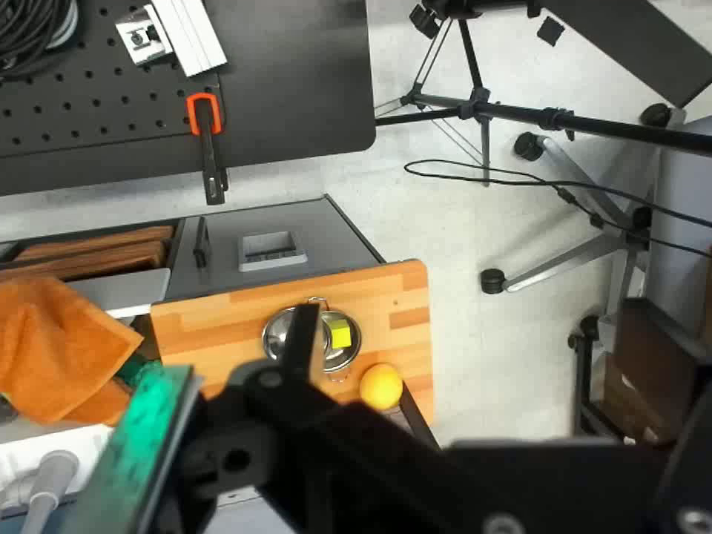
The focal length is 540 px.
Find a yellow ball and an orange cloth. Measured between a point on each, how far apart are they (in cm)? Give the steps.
Yellow ball: at (380, 383), depth ≈ 80.0 cm
Orange cloth: at (21, 338), depth ≈ 65.1 cm
Difference in the image plane ≈ 43.7 cm
Depth difference = 80.0 - 65.1 = 14.9 cm
Total distance = sqrt(difference in the image plane^2 + depth difference^2) = sqrt(43.7^2 + 14.9^2) = 46.2 cm
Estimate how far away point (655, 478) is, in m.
0.085
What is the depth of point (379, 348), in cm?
81.8
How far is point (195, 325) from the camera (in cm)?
73.6
